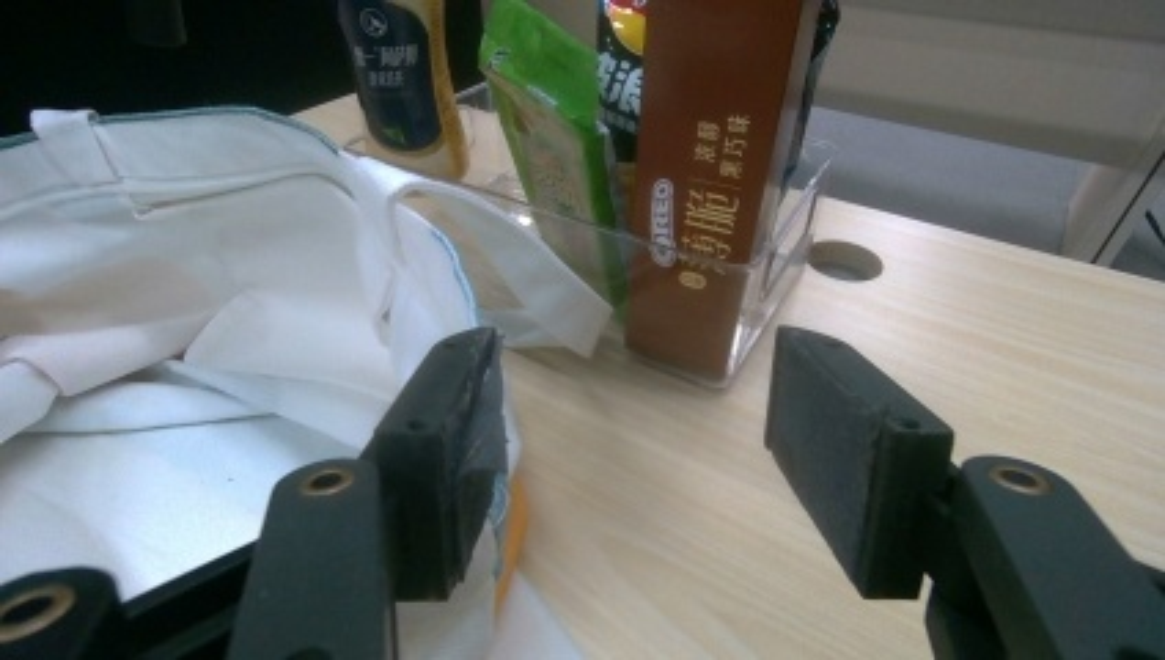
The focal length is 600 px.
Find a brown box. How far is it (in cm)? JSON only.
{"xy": [726, 59], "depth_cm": 20.9}
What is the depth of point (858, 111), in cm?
141.0
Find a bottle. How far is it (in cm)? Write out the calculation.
Location: (394, 28)
Edge pixels: (359, 95), (449, 81)
Size in pixels = √((449 - 359)² + (95 - 81)²) = 91 px
Physical size ≈ 4.8 cm
Depth = focal length · physical size / size in pixels = 600 · 4.8 / 91 = 31.6 cm
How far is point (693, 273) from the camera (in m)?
0.266
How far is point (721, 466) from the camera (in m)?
0.269
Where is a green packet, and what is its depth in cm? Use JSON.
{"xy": [537, 61], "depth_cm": 26.2}
